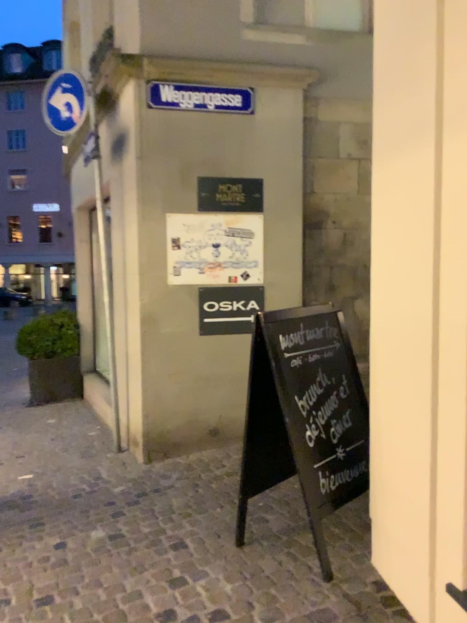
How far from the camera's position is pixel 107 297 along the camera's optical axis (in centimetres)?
487

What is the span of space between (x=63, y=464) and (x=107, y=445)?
534 mm

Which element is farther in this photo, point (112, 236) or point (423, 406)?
point (112, 236)

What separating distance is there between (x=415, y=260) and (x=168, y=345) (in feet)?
8.45

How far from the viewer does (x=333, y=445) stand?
2.57m

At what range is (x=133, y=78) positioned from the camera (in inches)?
159

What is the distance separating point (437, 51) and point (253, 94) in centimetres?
256

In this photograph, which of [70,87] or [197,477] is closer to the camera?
[197,477]

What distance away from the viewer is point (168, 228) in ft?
13.4

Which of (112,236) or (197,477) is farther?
(112,236)

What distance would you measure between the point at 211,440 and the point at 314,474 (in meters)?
2.02

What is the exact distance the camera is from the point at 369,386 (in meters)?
2.37

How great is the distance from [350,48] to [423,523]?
12.8ft

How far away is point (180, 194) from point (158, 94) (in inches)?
30.9

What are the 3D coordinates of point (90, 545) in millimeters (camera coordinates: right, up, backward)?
(-767, -1294, -2758)

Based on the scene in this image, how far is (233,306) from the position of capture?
167 inches

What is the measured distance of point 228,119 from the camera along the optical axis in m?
4.13

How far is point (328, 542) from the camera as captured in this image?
8.44ft

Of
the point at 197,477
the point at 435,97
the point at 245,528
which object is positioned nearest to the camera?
the point at 435,97

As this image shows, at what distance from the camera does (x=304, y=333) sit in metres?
2.62

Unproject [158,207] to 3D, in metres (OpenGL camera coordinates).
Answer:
(-0.59, 0.78, -4.06)

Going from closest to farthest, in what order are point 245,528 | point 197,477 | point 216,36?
1. point 245,528
2. point 197,477
3. point 216,36

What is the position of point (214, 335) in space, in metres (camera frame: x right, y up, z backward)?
(-0.15, -0.26, -4.22)
